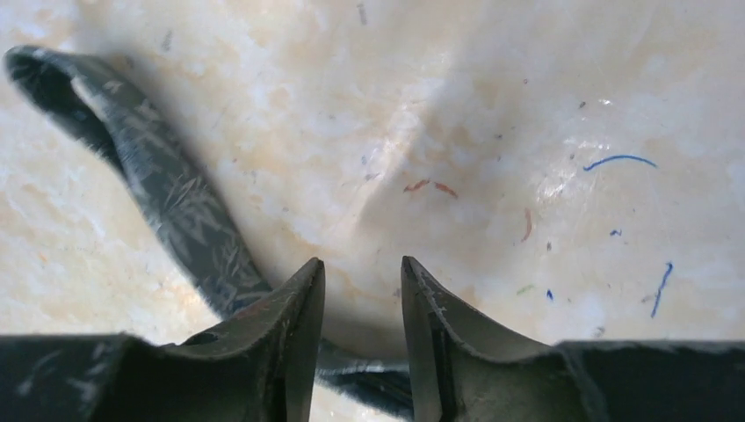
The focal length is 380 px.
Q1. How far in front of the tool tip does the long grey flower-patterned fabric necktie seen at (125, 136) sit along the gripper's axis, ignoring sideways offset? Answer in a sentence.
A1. The remaining forward travel before the fingers are even with the long grey flower-patterned fabric necktie seen at (125, 136) is 1.9 inches.

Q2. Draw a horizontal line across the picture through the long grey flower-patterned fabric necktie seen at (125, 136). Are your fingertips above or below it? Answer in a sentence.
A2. In the picture, the fingertips are below the long grey flower-patterned fabric necktie seen at (125, 136).

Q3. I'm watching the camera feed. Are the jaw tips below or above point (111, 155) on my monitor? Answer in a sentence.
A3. The jaw tips appear below point (111, 155) in the image.

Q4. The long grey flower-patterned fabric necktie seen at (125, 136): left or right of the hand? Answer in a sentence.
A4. The lateral correction needed for the long grey flower-patterned fabric necktie seen at (125, 136) is to the left.

